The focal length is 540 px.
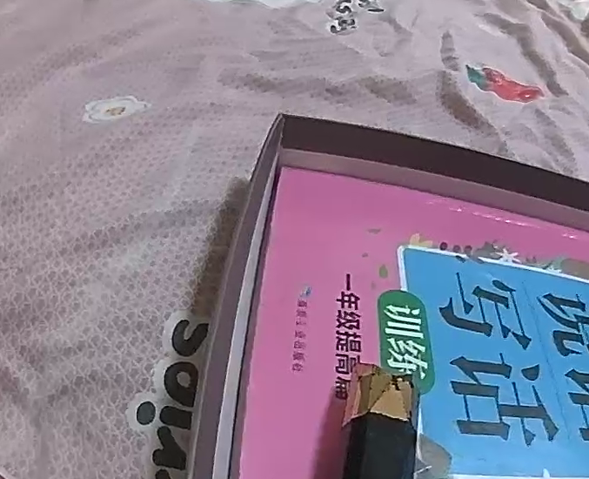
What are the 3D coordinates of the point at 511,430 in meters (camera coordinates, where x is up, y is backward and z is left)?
(-0.065, -0.167, -0.075)

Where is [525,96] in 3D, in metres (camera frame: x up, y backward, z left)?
(0.129, -0.414, -0.185)

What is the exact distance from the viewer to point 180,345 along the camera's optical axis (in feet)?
0.604

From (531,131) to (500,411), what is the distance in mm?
264

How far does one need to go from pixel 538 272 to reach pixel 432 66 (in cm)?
22.9

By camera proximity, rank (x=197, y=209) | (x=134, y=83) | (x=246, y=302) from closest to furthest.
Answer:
(x=246, y=302) → (x=197, y=209) → (x=134, y=83)

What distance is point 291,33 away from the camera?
1.360ft

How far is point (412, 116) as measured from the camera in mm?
348

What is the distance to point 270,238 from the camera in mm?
228

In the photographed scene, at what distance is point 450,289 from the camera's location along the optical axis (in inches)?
8.68

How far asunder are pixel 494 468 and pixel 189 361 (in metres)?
0.110

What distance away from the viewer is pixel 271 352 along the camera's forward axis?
182 millimetres

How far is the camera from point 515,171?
0.882 ft

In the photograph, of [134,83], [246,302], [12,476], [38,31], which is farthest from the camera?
[38,31]

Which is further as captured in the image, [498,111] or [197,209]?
[498,111]

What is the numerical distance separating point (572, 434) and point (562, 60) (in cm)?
47.4

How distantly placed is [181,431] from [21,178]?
6.02 inches

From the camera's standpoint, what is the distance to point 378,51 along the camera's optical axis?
0.412m

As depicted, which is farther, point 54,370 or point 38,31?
point 38,31

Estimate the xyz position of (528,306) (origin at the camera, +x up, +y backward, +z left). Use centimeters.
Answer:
(-2.7, -21.9, -10.2)

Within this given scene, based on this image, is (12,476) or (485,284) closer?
(12,476)

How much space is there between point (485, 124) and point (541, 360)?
0.685 ft

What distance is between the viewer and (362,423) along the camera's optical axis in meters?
0.140
